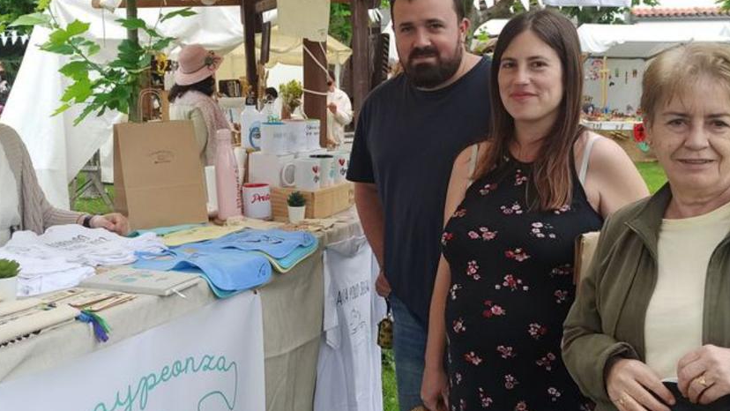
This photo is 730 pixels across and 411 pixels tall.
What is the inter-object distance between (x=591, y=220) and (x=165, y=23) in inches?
316

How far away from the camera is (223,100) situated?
729 centimetres

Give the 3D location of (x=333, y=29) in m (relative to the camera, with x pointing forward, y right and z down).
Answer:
(15.58, -0.67, -3.72)

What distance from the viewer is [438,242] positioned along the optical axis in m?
2.17

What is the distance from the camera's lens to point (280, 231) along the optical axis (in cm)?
250

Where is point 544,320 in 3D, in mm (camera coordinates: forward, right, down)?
(1712, 415, 266)

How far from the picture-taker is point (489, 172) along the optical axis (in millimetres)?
1859

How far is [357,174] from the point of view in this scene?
2492 mm

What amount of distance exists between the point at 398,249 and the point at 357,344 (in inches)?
30.4

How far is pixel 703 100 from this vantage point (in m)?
1.35

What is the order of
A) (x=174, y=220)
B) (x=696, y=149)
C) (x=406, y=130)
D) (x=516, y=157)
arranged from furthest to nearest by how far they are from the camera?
(x=174, y=220), (x=406, y=130), (x=516, y=157), (x=696, y=149)

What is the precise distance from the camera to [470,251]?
1.78 metres

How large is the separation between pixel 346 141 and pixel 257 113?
2.06 meters

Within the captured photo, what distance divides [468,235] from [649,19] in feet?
82.9

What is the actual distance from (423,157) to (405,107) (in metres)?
0.19

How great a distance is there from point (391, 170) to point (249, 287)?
1.81ft

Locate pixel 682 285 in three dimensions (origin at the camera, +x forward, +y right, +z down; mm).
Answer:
(1411, 602, 151)

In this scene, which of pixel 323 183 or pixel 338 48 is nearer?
pixel 323 183

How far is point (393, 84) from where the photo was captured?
2386 millimetres

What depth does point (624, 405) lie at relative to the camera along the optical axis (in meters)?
1.39

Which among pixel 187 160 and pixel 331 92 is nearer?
pixel 187 160

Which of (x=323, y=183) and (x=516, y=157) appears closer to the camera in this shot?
(x=516, y=157)

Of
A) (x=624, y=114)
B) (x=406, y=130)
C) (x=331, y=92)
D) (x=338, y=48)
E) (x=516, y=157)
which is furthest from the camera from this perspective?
(x=624, y=114)
